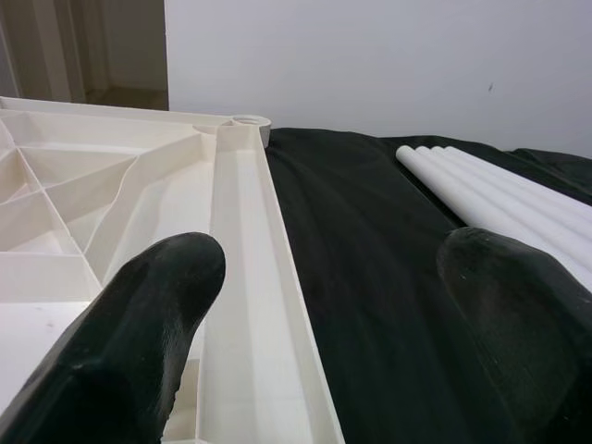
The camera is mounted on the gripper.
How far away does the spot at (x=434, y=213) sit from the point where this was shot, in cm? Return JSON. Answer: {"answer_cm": 39.2}
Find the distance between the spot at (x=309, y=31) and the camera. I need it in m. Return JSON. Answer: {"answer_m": 0.559}
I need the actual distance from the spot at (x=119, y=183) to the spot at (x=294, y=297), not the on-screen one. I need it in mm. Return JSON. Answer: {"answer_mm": 203}
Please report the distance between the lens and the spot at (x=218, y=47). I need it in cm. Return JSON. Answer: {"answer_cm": 54.2}
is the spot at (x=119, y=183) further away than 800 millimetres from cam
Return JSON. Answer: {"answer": false}
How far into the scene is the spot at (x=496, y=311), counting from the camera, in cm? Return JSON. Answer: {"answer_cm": 7.9}
